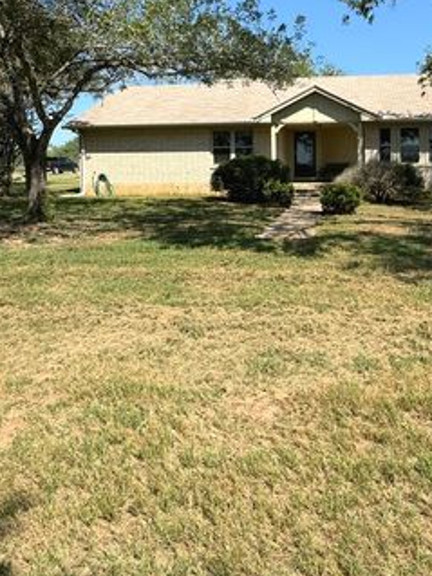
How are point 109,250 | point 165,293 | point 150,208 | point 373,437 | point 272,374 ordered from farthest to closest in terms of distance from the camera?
point 150,208 → point 109,250 → point 165,293 → point 272,374 → point 373,437

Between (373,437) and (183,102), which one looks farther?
(183,102)

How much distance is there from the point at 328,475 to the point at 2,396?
2667 millimetres

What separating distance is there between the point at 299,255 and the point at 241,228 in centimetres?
345

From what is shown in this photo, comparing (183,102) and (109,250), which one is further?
(183,102)

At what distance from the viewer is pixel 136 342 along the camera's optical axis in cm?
566

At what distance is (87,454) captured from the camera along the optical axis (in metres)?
3.82

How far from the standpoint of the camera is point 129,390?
4.61m

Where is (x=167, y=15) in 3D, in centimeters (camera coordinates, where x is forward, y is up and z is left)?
(995, 524, 96)

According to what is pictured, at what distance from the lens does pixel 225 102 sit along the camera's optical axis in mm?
22636

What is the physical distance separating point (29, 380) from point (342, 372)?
2.60 metres

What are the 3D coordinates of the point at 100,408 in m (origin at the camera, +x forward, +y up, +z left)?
(4.37, -0.85, 0.81)

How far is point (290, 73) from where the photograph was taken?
11667mm

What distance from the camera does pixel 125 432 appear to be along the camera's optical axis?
402 centimetres

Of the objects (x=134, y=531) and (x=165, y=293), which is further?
(x=165, y=293)

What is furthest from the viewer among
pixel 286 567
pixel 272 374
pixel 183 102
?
pixel 183 102

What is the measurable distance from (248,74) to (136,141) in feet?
39.0

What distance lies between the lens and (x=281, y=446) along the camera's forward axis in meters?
3.71

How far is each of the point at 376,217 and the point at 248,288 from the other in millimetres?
7431

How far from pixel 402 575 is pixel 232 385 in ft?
7.16

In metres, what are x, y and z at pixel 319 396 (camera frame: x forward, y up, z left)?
(4.32, -0.82, -0.82)

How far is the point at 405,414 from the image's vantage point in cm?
395

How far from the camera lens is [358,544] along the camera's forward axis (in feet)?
9.29
